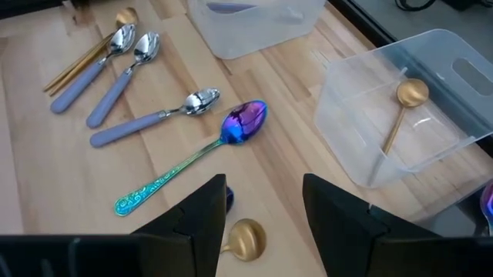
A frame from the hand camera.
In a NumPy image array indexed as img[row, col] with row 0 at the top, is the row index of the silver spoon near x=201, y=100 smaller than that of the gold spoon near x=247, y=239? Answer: yes
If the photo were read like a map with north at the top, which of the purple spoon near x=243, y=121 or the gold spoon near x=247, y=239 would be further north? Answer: the purple spoon
